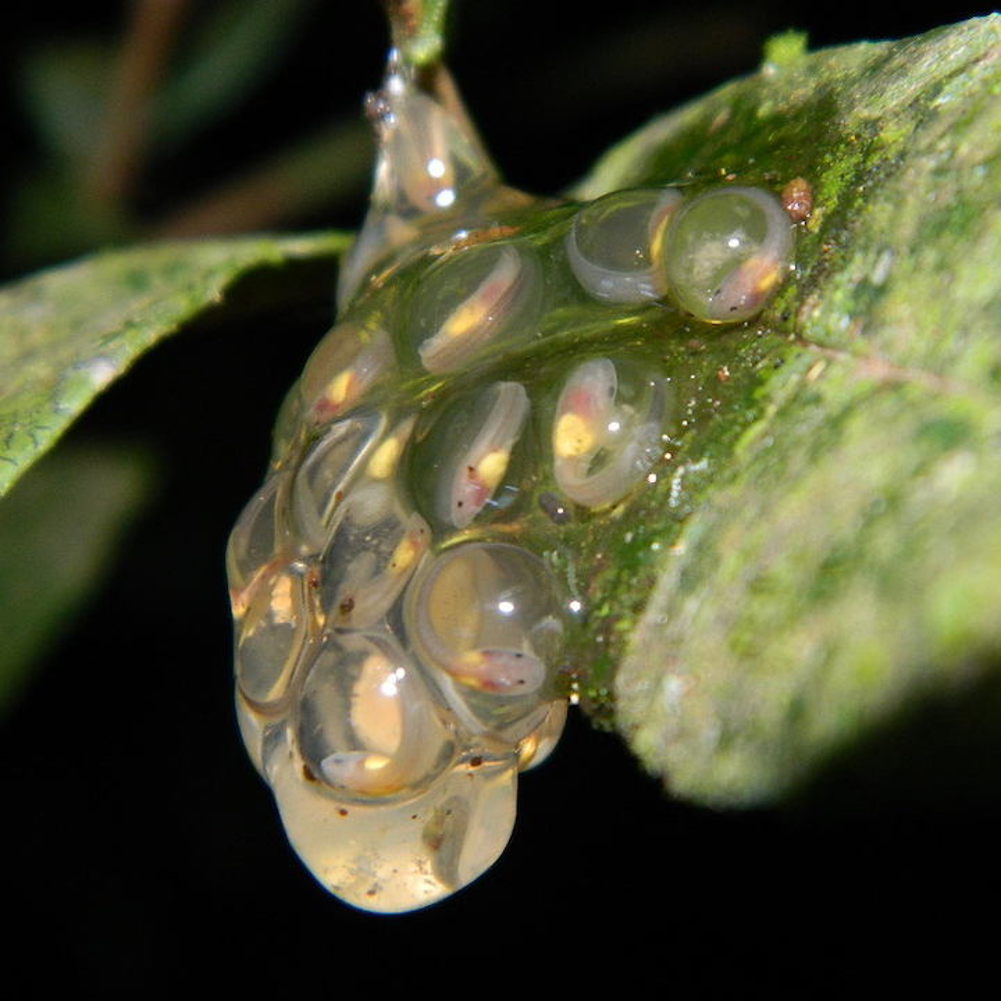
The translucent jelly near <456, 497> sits 70 millimetres from the camera.
